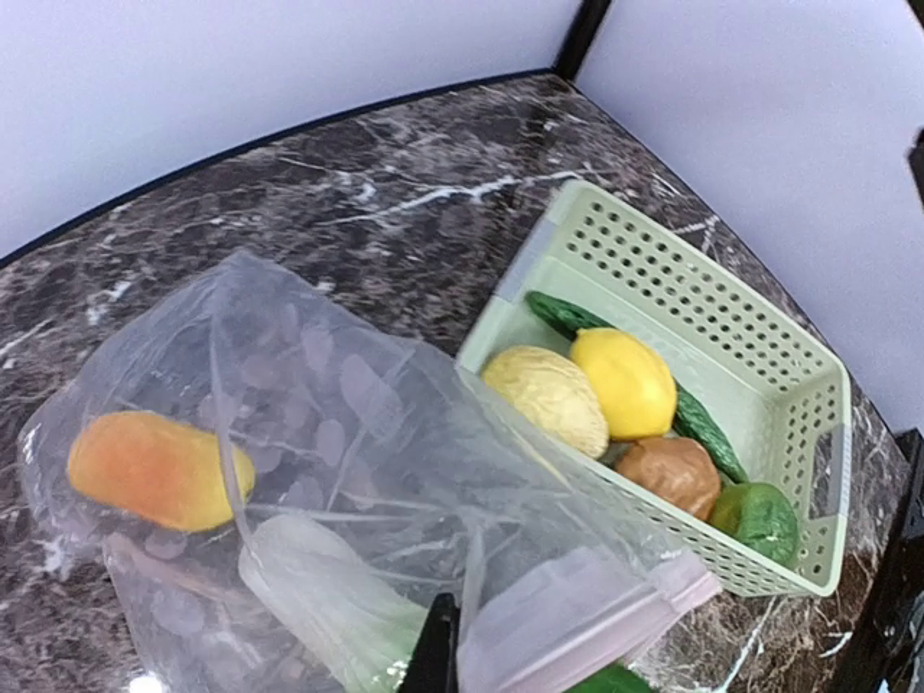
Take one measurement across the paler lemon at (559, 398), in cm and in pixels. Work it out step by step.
True span ≈ 8.2 cm
Edges: (501, 351), (608, 437)
Span in pixels = √((608 - 501)² + (437 - 351)²) = 137 px
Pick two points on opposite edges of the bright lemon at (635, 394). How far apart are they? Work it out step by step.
True span ≈ 7.9 cm
Edges: (601, 328), (656, 435)
Span in pixels = √((656 - 601)² + (435 - 328)²) = 120 px
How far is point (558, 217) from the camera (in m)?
0.32
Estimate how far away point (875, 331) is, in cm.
47.0
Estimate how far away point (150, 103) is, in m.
0.32
